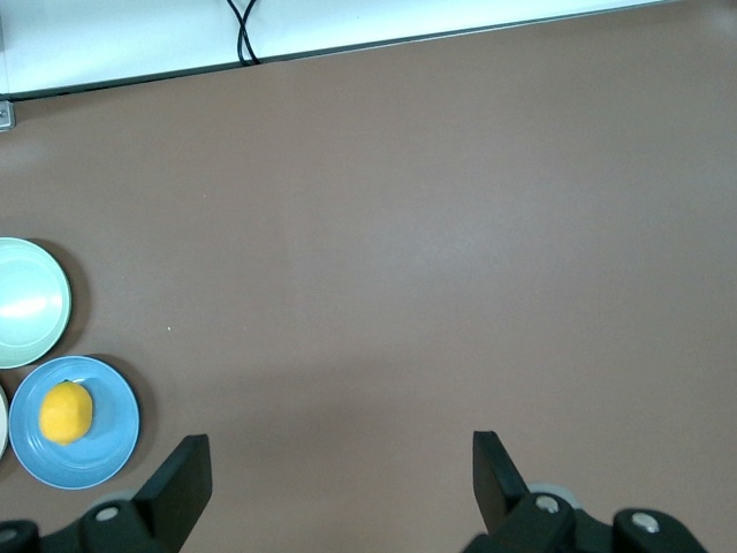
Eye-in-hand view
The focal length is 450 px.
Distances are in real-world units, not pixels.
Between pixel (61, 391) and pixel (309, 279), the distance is 15.3 in.
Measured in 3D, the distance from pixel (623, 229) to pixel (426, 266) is 11.7 in.
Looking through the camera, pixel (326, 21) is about 26.8 in away.
